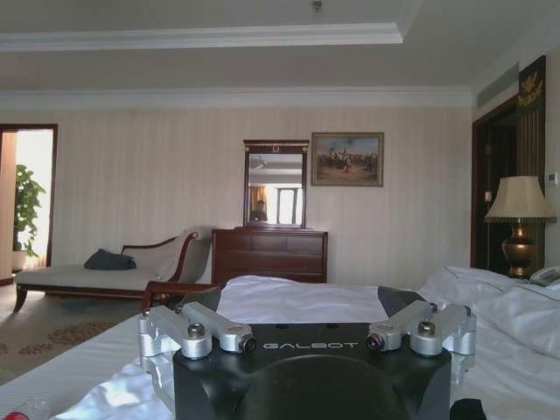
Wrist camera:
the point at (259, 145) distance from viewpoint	3.7 m.
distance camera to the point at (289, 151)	3.7 m.
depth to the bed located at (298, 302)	1.3 m.
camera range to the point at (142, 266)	3.7 m.
